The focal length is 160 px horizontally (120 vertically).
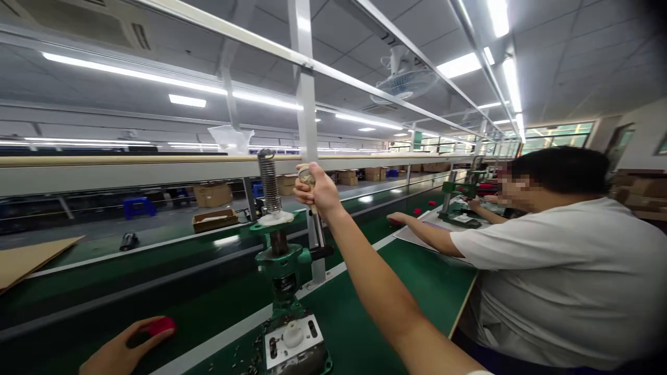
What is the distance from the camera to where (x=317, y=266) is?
1.615 ft

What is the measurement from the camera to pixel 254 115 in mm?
1135

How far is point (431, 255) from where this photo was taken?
638 mm

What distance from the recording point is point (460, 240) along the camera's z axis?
0.533m

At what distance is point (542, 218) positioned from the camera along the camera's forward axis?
1.474 feet

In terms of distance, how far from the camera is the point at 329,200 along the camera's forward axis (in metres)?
0.280

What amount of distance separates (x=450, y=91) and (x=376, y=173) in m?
5.405

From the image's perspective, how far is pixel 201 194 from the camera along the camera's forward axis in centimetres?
397.2

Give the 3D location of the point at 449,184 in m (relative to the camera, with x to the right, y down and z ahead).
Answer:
(0.646, -0.032, 0.941)

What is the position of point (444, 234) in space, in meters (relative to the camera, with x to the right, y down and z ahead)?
(0.415, 0.236, 0.633)

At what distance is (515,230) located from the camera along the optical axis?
0.443 metres

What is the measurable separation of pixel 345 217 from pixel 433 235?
20.91 inches

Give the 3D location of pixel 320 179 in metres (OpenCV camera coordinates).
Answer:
(-0.030, -0.022, 0.283)

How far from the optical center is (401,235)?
31.19 inches
